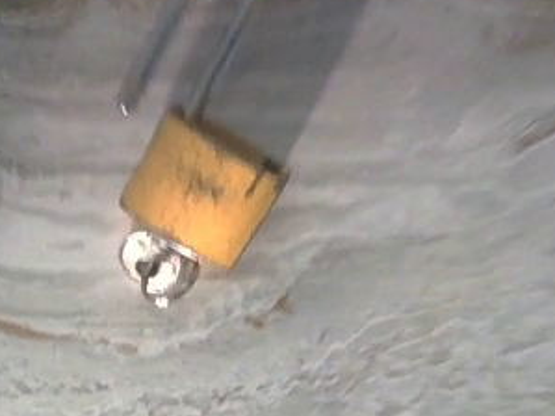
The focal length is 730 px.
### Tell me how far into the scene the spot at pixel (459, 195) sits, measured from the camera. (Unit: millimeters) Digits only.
172

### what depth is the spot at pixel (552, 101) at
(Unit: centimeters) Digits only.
16.9

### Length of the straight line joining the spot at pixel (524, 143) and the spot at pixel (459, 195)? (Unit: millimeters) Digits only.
19

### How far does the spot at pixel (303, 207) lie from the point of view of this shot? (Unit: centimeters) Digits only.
17.3

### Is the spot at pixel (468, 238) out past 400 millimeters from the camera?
No

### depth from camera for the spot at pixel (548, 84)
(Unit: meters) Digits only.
0.169

